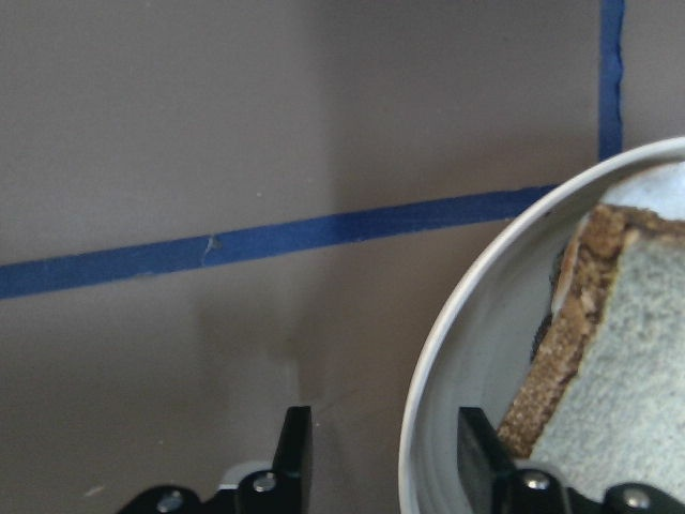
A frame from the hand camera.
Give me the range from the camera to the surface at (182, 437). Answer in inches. Somewhere near 6.5 in.
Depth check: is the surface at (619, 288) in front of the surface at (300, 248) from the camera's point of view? yep
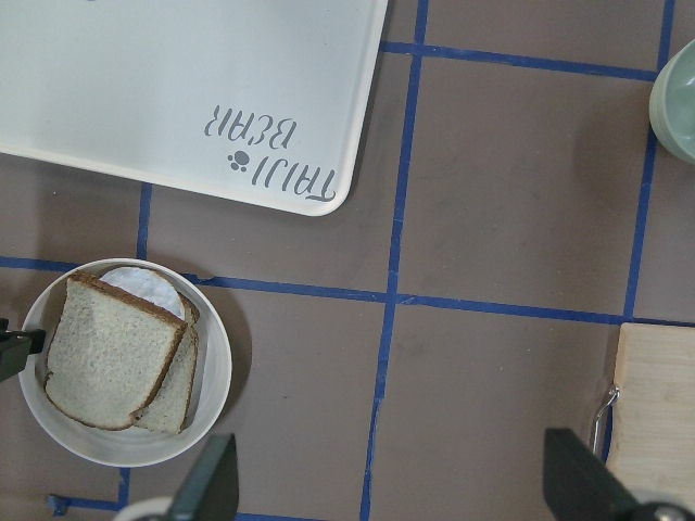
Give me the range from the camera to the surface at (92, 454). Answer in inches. Somewhere near 19.0 in.
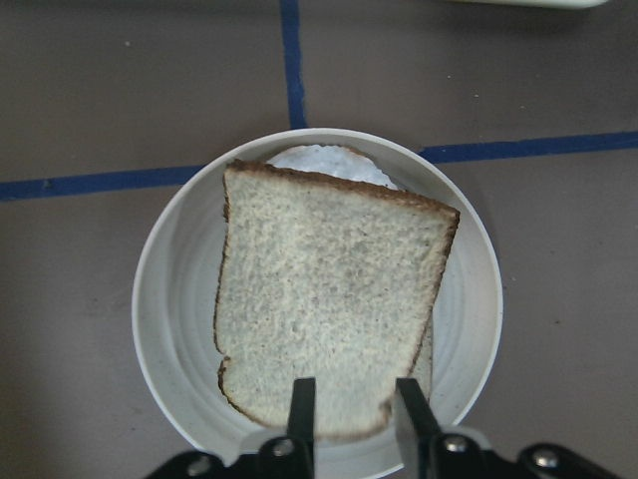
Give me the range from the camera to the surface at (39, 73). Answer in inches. Somewhere near 9.5 in.
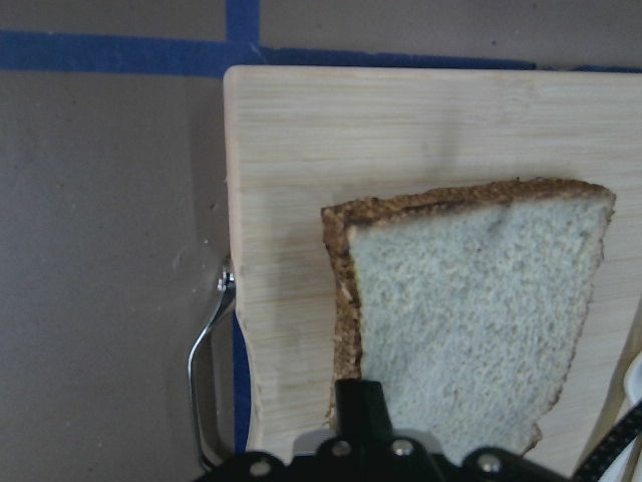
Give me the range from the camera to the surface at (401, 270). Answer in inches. Somewhere near 5.7 in.
